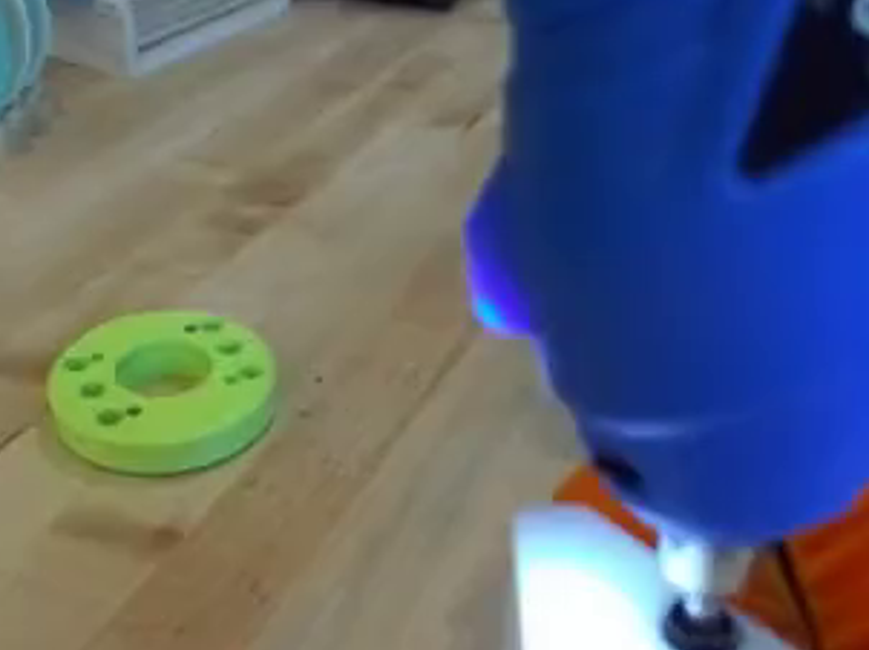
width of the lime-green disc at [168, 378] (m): 0.09
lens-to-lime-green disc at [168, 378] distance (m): 0.44
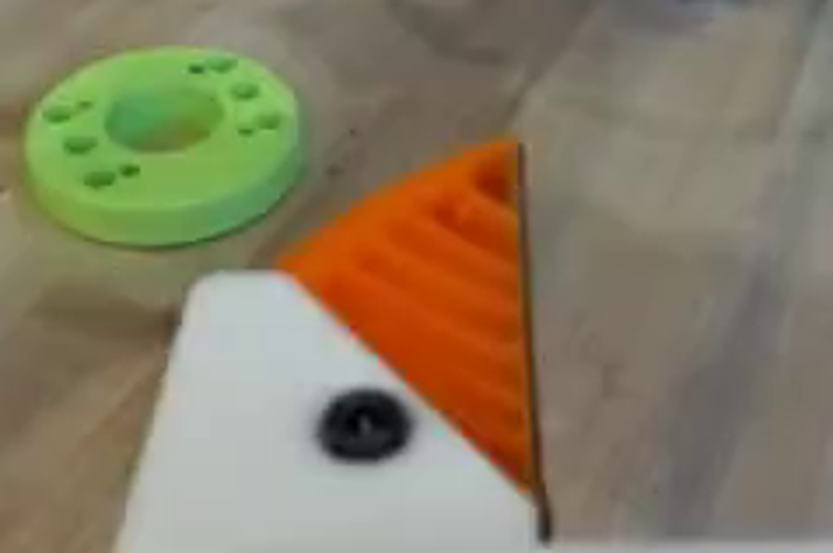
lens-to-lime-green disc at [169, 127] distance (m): 0.44
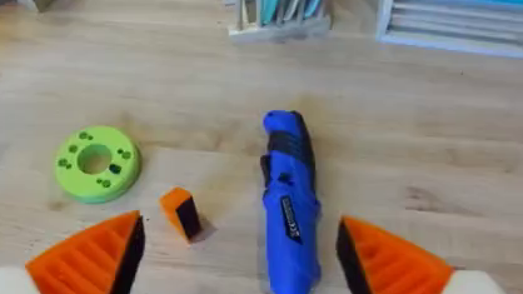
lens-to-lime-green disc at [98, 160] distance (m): 0.51
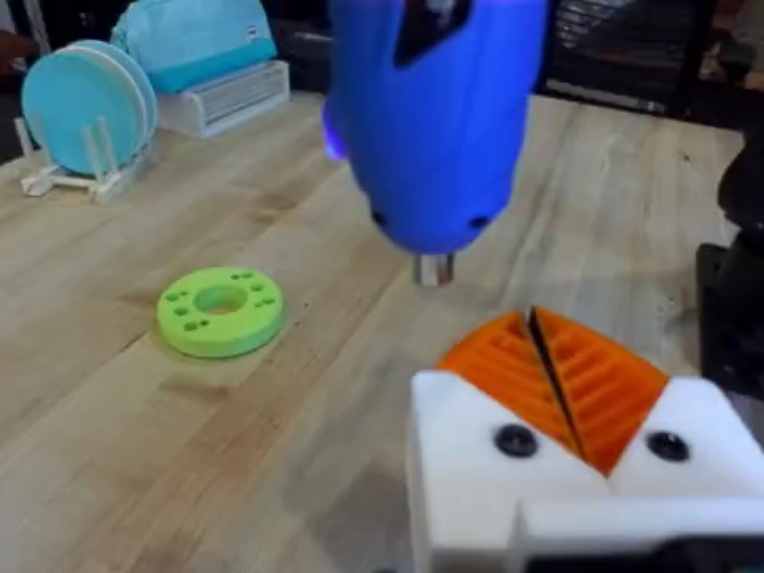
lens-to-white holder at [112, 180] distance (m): 0.57
